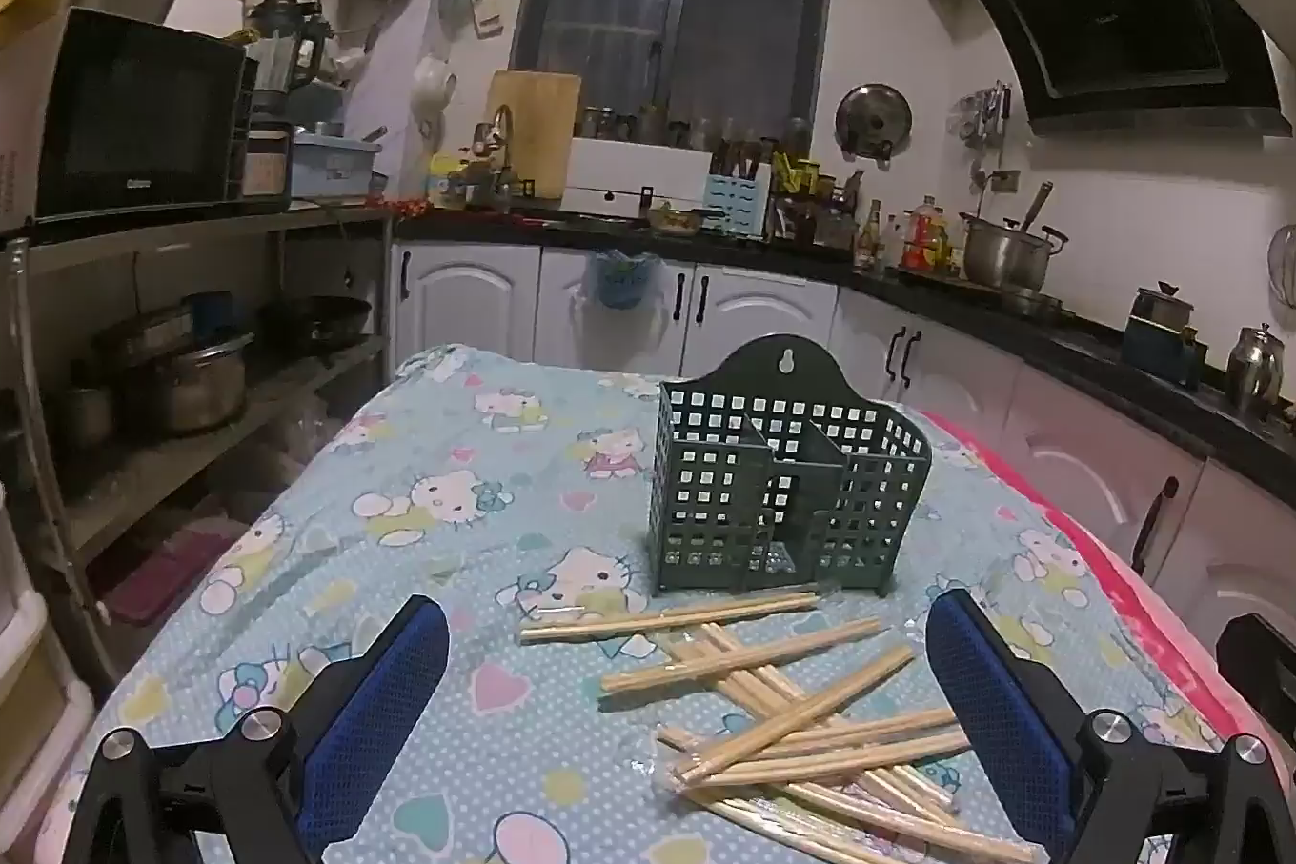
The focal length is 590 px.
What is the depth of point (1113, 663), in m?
0.329
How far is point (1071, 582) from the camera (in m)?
0.433
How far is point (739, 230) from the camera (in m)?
1.984
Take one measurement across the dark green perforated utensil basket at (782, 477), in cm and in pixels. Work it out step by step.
Actual size ≈ 17.3 cm
Edge pixels: (788, 585), (791, 336)
Apparent size = sqrt((791 - 788)^2 + (585 - 336)^2) = 249 px
